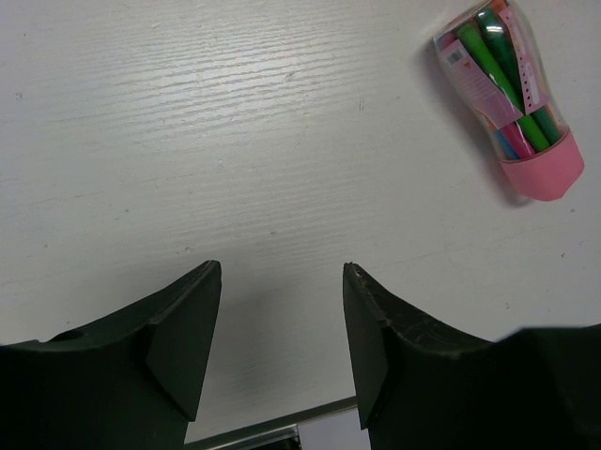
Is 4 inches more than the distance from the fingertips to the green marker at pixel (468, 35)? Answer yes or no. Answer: no
